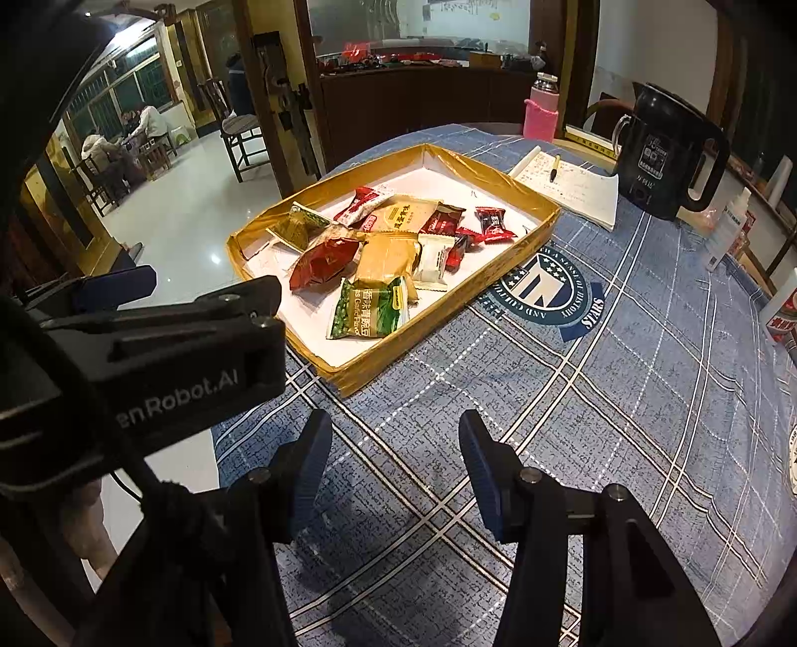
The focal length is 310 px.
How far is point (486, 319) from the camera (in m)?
0.264
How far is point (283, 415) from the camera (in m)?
0.221
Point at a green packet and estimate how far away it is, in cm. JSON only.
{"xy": [363, 311], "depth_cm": 24.4}
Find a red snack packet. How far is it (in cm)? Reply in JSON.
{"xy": [491, 216], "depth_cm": 31.9}
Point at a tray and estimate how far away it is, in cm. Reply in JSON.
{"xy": [424, 171], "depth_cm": 40.9}
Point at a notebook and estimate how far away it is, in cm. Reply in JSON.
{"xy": [582, 191], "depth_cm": 38.0}
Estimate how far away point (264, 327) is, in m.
0.066
